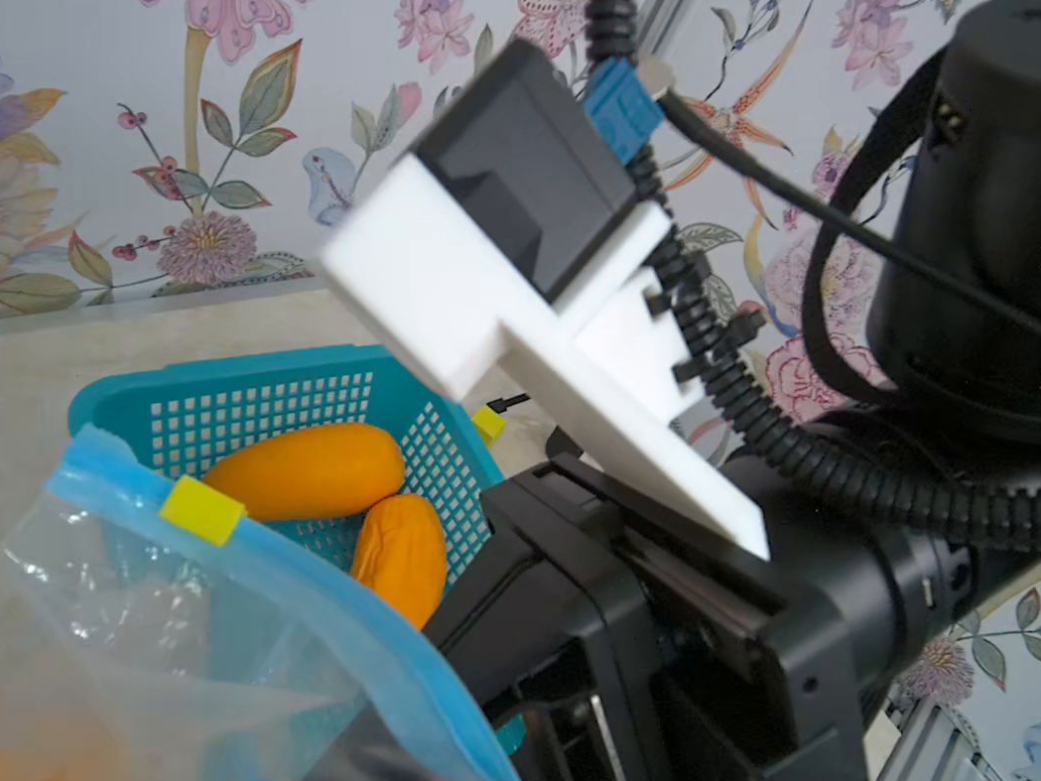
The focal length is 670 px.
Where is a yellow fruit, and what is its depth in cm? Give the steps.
Position in the image: (328, 470)
Edge pixels: (298, 431), (310, 518)
Span in pixels = √((310 − 298)² + (518 − 431)²) = 88 px
True span ≈ 6.1 cm
Depth = focal length × true span ÷ span in pixels = 670 × 6.1 ÷ 88 = 46.4 cm
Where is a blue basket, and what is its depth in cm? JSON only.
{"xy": [190, 413], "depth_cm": 45.5}
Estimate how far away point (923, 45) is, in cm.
61.7
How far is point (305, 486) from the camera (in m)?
0.483
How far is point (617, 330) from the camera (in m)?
0.113
